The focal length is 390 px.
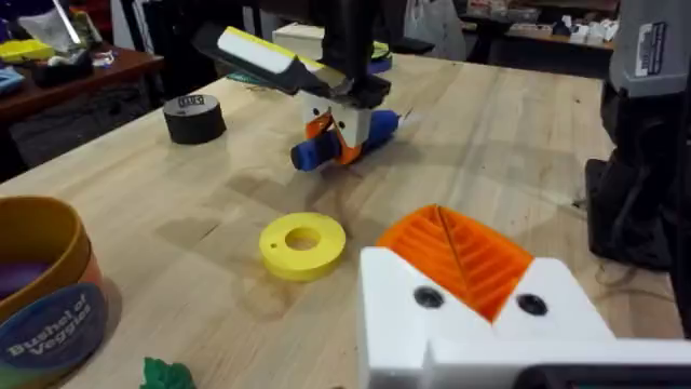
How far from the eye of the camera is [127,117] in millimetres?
3000

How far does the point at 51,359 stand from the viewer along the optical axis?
0.282 metres

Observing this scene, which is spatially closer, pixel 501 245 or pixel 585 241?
pixel 501 245

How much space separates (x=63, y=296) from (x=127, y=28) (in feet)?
10.000

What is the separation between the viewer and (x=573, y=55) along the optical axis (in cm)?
171.0

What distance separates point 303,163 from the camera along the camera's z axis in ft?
1.629

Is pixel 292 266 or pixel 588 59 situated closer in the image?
pixel 292 266

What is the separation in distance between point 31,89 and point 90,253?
3.652 feet

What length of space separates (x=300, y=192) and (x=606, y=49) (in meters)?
1.719

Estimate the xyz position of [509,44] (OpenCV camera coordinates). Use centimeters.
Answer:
(77.0, -71.0, 181.8)

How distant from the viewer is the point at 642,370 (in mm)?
85

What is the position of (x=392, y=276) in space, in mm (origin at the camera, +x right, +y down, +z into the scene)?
(16, 24, 124)

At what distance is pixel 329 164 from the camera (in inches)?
22.02

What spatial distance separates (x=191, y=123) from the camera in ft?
1.951

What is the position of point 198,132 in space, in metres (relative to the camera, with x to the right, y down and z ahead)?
(-0.222, -0.101, 0.604)

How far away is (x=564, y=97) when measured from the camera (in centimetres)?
74.7

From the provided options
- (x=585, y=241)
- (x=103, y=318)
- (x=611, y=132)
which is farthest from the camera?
(x=585, y=241)

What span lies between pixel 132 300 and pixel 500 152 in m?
0.505

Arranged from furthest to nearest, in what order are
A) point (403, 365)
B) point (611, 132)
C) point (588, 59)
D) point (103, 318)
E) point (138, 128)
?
point (588, 59), point (138, 128), point (611, 132), point (103, 318), point (403, 365)

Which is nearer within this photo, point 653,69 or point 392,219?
point 653,69

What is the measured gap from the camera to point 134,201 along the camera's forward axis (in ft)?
1.613

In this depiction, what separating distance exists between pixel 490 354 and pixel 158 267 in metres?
0.383

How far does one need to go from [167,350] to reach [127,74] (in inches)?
48.02
